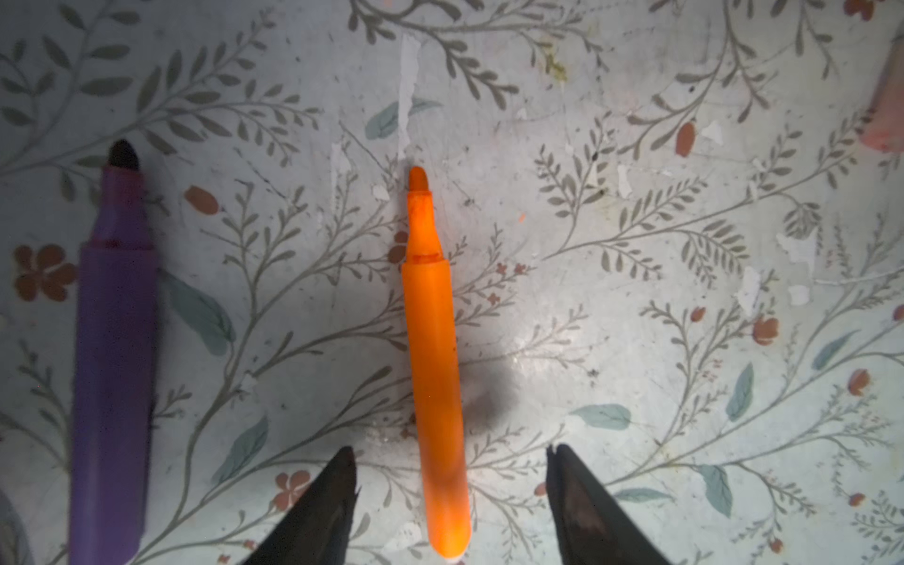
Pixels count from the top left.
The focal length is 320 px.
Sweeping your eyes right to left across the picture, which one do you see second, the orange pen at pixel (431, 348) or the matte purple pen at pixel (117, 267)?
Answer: the matte purple pen
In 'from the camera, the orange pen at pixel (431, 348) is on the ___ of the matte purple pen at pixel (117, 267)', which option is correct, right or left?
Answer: right
